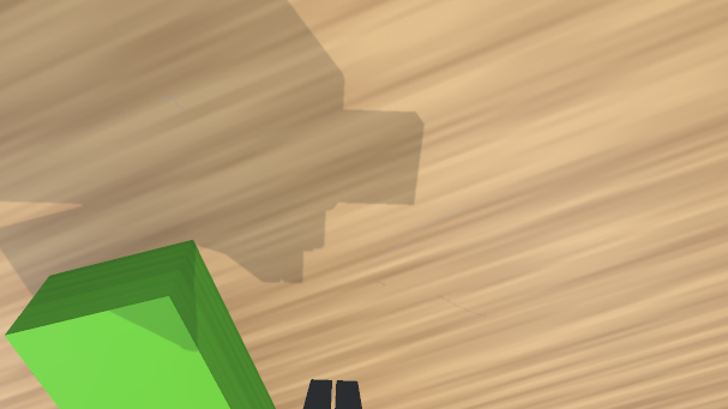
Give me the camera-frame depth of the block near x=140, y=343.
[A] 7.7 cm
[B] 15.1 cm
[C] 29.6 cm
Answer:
[B] 15.1 cm
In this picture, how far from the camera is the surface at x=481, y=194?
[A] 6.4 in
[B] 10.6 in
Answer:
[A] 6.4 in
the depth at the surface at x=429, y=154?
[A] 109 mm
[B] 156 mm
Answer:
[B] 156 mm
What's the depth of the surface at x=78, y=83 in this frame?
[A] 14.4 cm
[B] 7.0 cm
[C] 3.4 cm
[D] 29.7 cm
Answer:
[A] 14.4 cm
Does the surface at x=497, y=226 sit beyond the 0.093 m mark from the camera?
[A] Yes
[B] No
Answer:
[A] Yes
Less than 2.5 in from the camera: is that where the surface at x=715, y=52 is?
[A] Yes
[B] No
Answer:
[B] No
